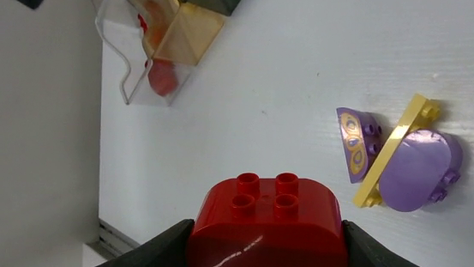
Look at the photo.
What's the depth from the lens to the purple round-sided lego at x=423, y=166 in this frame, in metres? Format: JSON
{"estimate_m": 0.235}
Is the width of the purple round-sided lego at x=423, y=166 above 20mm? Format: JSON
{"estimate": true}
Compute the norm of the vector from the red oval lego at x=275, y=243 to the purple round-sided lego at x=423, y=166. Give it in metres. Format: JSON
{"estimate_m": 0.157}
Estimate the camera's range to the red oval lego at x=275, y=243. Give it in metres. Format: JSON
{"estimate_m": 0.121}
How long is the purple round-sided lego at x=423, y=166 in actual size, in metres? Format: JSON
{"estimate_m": 0.063}
